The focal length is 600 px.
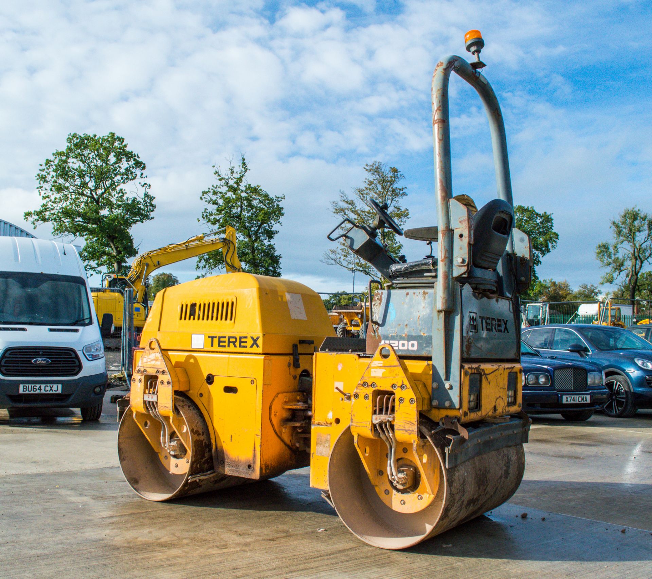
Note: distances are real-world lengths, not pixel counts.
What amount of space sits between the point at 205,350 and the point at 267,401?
72 centimetres

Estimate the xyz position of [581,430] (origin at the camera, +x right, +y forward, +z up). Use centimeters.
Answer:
(383, 898, -212)

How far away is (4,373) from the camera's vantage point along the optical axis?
8266 mm

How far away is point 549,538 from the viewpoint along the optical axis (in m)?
3.96

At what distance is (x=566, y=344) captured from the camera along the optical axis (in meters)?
11.5

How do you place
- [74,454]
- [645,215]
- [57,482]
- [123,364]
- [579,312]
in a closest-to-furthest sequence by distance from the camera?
[57,482] → [74,454] → [123,364] → [579,312] → [645,215]

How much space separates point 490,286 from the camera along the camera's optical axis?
13.0 ft

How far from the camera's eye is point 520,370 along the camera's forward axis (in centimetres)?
416

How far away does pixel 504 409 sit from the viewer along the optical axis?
3.95 meters

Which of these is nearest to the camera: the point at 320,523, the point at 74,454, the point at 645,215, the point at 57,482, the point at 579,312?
the point at 320,523

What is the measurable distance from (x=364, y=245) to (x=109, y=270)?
41569 mm

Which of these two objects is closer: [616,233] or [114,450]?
[114,450]

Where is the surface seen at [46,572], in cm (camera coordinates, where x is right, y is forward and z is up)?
(-150, 322, -152)

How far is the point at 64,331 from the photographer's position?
8.80m

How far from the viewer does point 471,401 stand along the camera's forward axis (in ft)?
11.5

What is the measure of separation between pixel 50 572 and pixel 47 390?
18.8 feet

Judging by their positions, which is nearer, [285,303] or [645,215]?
[285,303]

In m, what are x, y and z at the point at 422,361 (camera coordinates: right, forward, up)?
(0.58, 3.59, -0.43)

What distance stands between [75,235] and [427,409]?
43.7m

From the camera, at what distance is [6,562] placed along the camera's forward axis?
3.34 m

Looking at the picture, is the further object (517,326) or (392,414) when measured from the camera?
(517,326)

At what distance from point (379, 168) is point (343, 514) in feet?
101

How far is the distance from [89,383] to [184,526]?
523 cm
